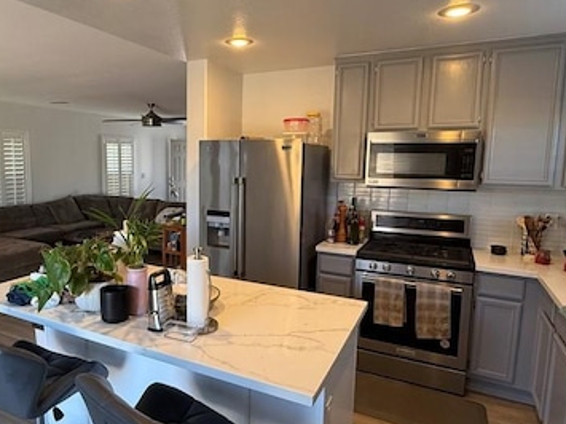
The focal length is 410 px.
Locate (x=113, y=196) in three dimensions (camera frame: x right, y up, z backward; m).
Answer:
(-3.36, 0.30, -7.70)

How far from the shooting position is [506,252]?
10.2 feet

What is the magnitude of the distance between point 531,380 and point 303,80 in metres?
2.71

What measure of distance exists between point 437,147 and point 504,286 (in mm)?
990

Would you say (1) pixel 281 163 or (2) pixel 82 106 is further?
(2) pixel 82 106

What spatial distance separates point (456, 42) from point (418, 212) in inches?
49.3

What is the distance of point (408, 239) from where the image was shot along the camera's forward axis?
3385mm

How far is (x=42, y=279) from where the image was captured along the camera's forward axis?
5.31 feet

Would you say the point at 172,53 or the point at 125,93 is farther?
the point at 125,93

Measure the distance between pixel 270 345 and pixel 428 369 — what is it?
1.83m

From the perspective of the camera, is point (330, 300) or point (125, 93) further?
point (125, 93)

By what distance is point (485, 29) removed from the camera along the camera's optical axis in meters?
2.67

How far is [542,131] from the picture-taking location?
2888 mm

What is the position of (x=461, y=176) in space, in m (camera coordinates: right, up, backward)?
(1.18, 0.25, -2.99)

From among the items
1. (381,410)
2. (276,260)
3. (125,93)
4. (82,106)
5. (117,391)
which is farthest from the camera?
(82,106)

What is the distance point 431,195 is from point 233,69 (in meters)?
1.96

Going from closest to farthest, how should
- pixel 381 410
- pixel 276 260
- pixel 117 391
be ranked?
pixel 117 391 < pixel 381 410 < pixel 276 260

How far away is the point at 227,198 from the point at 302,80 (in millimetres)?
1285

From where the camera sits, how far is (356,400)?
2744mm

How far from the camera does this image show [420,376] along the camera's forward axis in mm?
2937

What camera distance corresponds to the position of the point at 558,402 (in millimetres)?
2218

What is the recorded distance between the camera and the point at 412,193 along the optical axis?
3.44 metres

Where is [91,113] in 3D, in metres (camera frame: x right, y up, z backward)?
(-3.72, 1.89, -7.47)
